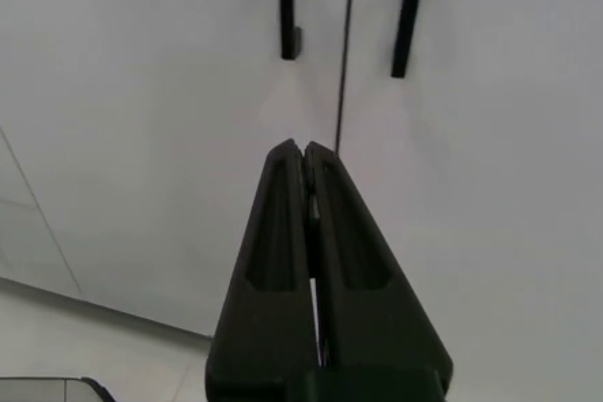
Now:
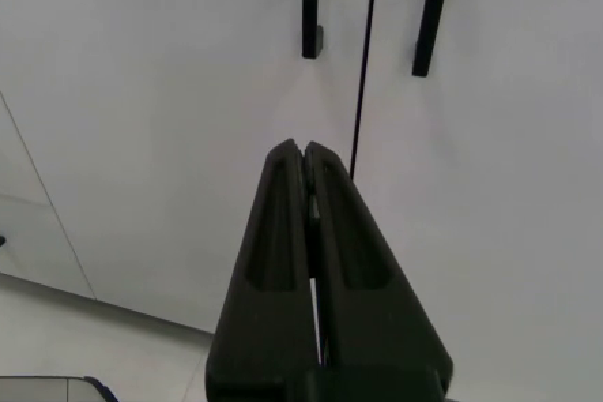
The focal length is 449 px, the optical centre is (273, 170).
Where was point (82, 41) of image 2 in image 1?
[64, 43]
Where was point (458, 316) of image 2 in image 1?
[443, 317]
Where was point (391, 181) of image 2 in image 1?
[373, 183]
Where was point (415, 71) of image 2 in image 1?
[394, 73]
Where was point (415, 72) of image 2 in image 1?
[394, 74]
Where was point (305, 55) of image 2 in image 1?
[284, 56]
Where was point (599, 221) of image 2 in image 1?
[579, 222]
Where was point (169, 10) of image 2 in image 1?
[149, 11]
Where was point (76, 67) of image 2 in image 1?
[59, 69]
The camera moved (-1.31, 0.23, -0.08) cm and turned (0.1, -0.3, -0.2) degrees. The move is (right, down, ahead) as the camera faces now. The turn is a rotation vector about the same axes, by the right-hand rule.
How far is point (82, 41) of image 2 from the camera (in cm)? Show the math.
Match in image 1: (64, 43)
Lens distortion: small
Without the rotation = (64, 43) rotated by (-0.1, 0.3, 0.2) degrees = (67, 43)
Shift in x = 67 - 82 = -15 px
Pixels from centre = 67 - 273 = -206 px
Depth = (focal length * move right - pixels from centre * move ahead) / shift = (449 * (-1.31) - (-206) * (-0.08)) / (-15) = (-588.19 - 16.48) / (-15) = -604.67 / (-15) = 40.3 cm
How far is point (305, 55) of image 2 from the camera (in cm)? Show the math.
Match in image 1: (284, 56)
Lens distortion: small
Without the rotation = (284, 56) rotated by (-0.1, 0.3, 0.2) degrees = (287, 57)
Shift in x = 287 - 305 = -18 px
Pixels from centre = 287 - 273 = 14 px
Depth = (focal length * move right - pixels from centre * move ahead) / shift = (449 * (-1.31) - 14 * (-0.08)) / (-18) = (-588.19 - (-1.12)) / (-18) = -587.07 / (-18) = 32.6 cm
